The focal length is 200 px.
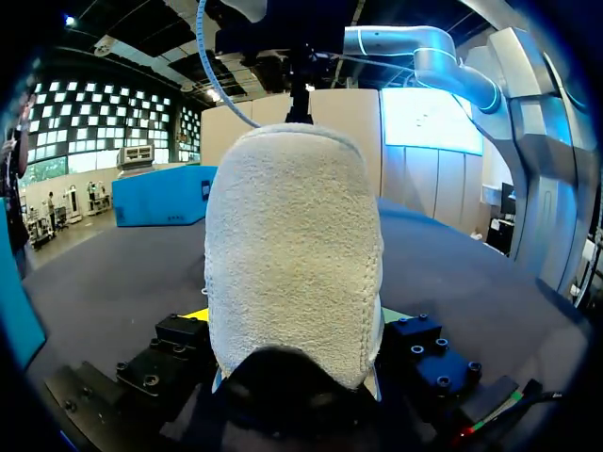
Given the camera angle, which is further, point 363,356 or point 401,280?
point 401,280

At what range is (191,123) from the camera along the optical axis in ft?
19.157

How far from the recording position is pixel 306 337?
0.209 ft

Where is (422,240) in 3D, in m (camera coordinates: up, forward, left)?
(-0.018, 0.319, -0.227)

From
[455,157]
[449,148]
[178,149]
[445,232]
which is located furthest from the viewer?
[178,149]

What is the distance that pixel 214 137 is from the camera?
2.307m

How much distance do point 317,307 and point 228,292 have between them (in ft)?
0.106

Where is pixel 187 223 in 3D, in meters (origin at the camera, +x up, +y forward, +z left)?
(0.017, 0.421, 0.269)

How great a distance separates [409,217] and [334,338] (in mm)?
514

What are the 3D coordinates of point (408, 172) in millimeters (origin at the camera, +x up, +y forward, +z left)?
(680, 2026, -1275)

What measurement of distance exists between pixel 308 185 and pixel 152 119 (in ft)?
24.835

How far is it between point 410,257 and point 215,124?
280.1 centimetres

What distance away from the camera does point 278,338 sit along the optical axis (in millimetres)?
64

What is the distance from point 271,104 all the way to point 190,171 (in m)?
2.172

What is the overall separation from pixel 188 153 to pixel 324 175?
7.694 meters

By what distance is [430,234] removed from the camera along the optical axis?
35.5 centimetres

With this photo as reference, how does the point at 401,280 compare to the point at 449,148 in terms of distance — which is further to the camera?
the point at 449,148

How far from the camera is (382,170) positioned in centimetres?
208.7

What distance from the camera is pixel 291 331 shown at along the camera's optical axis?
0.064 m

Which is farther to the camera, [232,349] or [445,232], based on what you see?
[445,232]

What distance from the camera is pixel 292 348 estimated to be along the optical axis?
6.3 centimetres

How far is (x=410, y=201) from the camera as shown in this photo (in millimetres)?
2139

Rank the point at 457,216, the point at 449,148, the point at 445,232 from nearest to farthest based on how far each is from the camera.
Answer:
the point at 445,232 → the point at 449,148 → the point at 457,216
